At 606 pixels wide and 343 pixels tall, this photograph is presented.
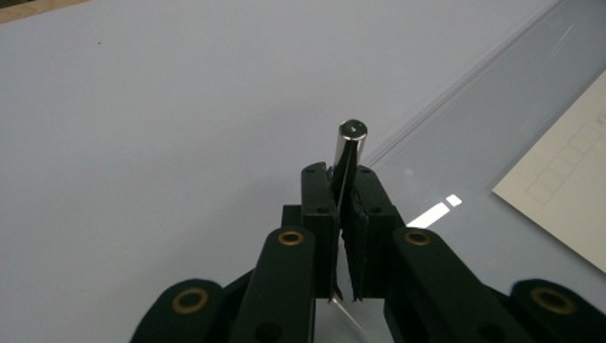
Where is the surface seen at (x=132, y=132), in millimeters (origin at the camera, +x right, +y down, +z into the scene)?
(-87, -20, 157)

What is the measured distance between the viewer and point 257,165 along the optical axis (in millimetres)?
145

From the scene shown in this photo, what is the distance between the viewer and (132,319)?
0.11 metres

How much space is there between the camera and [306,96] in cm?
17.1

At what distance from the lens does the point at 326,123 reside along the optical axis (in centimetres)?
15.9

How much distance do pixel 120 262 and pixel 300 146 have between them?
9.0 cm

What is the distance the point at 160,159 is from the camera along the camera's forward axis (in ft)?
0.48

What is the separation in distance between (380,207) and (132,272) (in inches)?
3.83

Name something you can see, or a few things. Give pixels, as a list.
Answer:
- clear sheet (500, 122)

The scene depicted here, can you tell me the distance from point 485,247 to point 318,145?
0.08 metres

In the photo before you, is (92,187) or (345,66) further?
(345,66)

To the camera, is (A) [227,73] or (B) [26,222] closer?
(B) [26,222]

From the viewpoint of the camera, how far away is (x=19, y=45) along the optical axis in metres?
0.20

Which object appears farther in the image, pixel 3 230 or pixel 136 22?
pixel 136 22

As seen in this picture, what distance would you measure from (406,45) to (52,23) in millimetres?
239

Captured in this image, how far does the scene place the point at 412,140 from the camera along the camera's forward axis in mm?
152

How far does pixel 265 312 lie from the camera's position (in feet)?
0.17

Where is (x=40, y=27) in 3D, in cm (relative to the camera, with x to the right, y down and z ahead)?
(-17.7, -9.7, 20.8)
